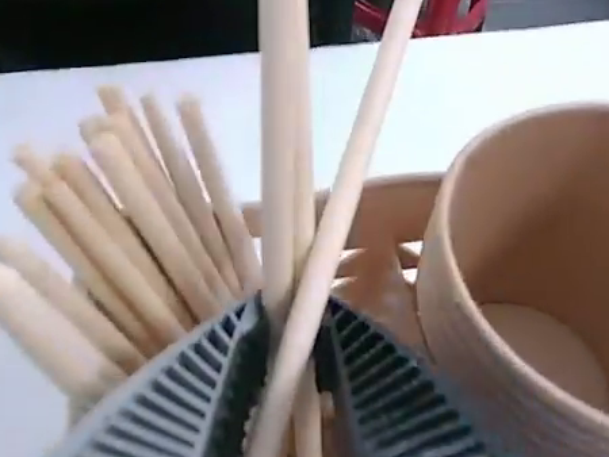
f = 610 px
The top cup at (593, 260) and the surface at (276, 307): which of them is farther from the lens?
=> The top cup at (593, 260).
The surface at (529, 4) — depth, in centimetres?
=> It's 181.2 centimetres away.
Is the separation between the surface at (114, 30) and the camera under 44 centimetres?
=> no
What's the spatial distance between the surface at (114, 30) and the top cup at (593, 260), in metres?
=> My estimate is 0.638 metres.
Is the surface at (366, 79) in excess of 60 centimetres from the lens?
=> no
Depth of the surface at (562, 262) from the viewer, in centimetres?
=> Around 17.1 centimetres.
